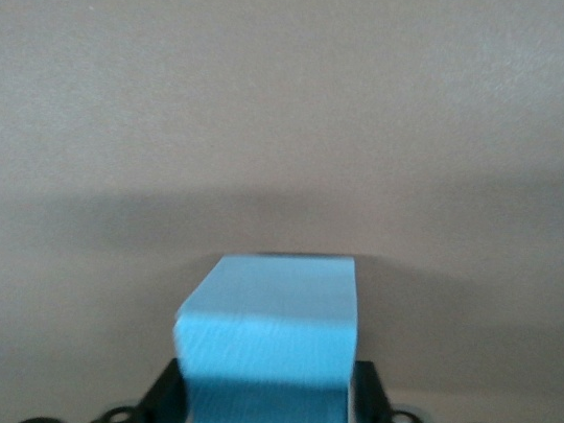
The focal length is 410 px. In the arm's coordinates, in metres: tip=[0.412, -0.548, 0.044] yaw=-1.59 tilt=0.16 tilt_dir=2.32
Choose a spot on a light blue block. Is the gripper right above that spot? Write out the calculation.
Light blue block: at (268, 321)
Where the gripper would land: (272, 394)
Gap right in the image ≈ 0.004 m
Gap up in the image ≈ 0.043 m
Image right, in the arm's axes = (cos(yaw), sin(yaw)) = (cos(-1.59), sin(-1.59)) = (-0.019, -1.000)
Image up, in the arm's axes = (-sin(yaw), cos(yaw)) = (1.000, -0.019)
Move = gap right × image right + gap up × image up = 0.004 × (-0.019, -1.000) + 0.043 × (1.000, -0.019) = (0.043, -0.005) m
Goal = tip + move = (0.412, -0.548) + (0.043, -0.005) = (0.455, -0.553) m
Length of the move = √(0.043² + (-0.005)²) = 0.043 m
Lined up (within 0.02 m)? 0.043 ≥ 0.02, so no
